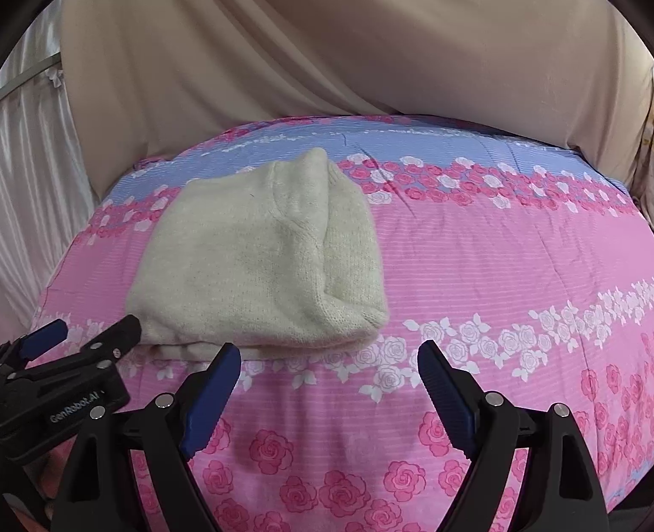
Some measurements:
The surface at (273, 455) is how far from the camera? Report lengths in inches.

6.2 in

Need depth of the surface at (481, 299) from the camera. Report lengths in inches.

9.2 in

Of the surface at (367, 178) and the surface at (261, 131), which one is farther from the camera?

The surface at (261, 131)

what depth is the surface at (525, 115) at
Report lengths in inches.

15.6 in

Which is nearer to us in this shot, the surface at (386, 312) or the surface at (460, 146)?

The surface at (386, 312)

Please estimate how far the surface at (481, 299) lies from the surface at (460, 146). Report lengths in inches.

13.9 in

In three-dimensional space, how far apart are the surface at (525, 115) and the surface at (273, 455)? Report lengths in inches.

29.0 in

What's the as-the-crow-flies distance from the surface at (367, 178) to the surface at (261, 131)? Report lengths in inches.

13.5 in

